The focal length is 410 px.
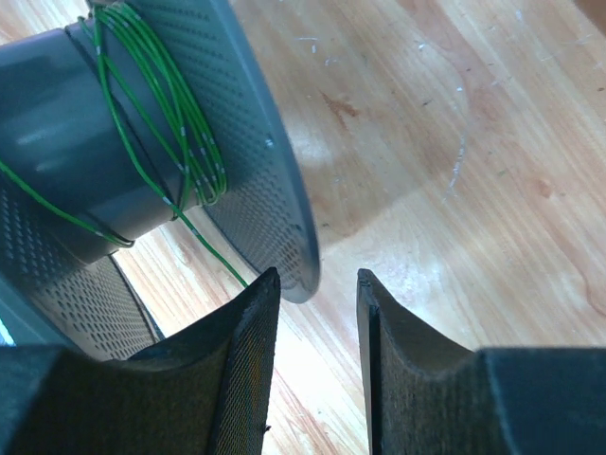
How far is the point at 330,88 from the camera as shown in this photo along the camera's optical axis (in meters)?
0.224

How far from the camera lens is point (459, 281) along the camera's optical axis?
212 millimetres

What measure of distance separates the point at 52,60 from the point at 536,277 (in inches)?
8.75

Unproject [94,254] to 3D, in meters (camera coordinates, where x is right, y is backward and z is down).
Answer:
(-0.076, -0.156, 0.010)

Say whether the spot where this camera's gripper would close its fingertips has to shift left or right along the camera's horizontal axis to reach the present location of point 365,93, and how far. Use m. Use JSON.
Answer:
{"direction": "right", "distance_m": 0.028}

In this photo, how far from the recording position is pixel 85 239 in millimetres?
147

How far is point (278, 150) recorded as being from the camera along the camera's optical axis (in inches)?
4.25

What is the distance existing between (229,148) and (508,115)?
13.6 centimetres

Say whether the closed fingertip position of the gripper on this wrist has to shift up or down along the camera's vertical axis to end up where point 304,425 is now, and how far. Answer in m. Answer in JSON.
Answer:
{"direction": "down", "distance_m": 0.111}

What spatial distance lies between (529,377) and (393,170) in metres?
0.194

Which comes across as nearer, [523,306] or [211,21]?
[211,21]

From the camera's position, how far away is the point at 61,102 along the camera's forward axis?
13.6 cm

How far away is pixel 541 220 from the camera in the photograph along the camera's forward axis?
190 mm

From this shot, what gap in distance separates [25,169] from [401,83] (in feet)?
0.547

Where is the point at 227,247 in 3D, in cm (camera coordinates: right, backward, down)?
(-4.8, -27.0, 1.3)

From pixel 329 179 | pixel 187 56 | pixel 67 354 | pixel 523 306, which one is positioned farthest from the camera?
pixel 329 179

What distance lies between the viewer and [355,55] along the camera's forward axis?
216 mm

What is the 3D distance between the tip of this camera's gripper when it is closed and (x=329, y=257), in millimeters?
93

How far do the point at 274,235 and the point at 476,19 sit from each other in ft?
0.475

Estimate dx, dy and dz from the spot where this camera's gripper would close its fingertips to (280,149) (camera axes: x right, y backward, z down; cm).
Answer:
(-1.2, 4.2, -3.9)

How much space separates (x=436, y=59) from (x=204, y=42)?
0.133m

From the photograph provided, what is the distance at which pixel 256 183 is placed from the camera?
136 millimetres

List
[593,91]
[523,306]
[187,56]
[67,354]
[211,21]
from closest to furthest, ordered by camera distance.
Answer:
[67,354]
[211,21]
[187,56]
[593,91]
[523,306]

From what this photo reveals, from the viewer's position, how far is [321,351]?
25.4 centimetres

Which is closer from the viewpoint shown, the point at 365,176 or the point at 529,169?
the point at 529,169

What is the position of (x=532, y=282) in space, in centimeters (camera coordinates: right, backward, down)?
(11.6, -19.6, 2.7)
